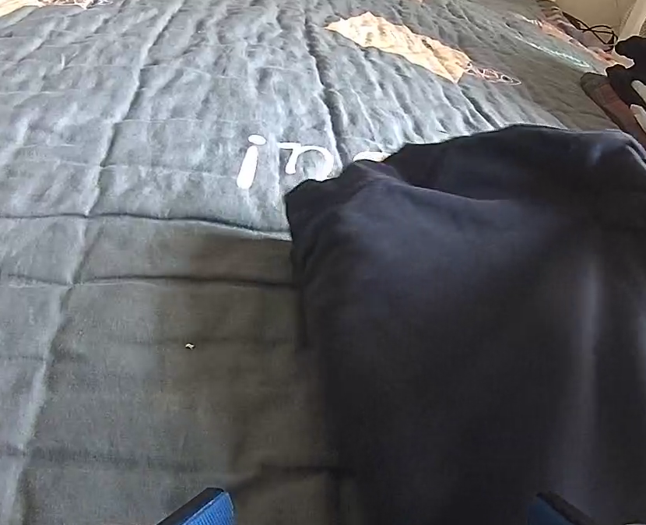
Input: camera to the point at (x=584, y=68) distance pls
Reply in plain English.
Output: The camera sees the point at (x=584, y=68) at a depth of 106.4 cm.
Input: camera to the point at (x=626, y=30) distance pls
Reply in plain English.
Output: The camera sees the point at (x=626, y=30) at a depth of 162.5 cm.
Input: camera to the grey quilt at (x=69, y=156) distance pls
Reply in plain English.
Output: The camera sees the grey quilt at (x=69, y=156) at a depth of 35.4 cm.
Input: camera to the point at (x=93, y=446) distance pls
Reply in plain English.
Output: The camera sees the point at (x=93, y=446) at a depth of 20.5 cm.
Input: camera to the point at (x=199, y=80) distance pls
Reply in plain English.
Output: The camera sees the point at (x=199, y=80) at a depth of 49.2 cm.
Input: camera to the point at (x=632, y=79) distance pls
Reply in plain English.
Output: The camera sees the point at (x=632, y=79) at a depth of 83.5 cm.
